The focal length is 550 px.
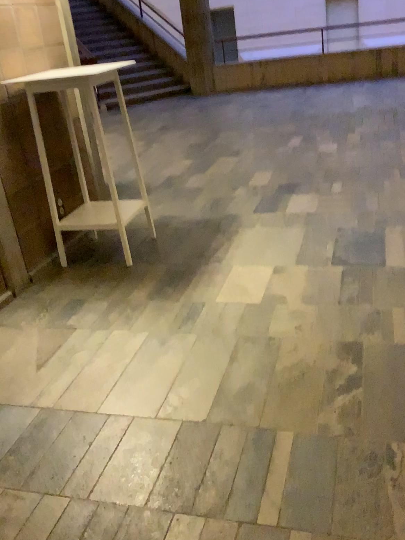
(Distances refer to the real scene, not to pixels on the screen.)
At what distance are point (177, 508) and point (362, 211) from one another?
268 cm

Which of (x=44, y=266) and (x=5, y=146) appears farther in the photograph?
(x=44, y=266)

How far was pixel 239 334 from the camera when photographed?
2.62 metres

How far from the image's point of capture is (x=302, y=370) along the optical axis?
2310 mm

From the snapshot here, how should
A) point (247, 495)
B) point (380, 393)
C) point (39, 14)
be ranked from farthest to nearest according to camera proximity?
1. point (39, 14)
2. point (380, 393)
3. point (247, 495)

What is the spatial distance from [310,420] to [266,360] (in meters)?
0.43

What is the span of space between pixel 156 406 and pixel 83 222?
186 centimetres

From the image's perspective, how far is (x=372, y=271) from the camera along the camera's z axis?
302cm

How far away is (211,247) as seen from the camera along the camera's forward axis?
3.59 metres

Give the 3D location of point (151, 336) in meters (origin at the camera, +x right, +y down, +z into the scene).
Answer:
(-0.25, 0.32, 2.71)

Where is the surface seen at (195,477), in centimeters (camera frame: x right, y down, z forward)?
(-2, 68, 186)

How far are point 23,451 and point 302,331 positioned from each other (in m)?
1.28

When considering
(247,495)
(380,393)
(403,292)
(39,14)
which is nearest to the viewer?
(247,495)

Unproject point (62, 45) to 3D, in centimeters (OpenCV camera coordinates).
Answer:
(-97, -156, 378)

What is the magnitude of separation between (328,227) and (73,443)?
2.28 meters

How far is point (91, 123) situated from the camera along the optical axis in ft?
11.1

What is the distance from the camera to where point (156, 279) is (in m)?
3.29

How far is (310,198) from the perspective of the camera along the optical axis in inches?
161

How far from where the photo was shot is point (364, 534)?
1.59 meters

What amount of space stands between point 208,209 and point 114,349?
5.98 ft

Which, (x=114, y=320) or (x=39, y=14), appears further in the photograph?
(x=39, y=14)

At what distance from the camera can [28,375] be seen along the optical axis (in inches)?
99.8

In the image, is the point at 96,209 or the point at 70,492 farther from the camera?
the point at 96,209
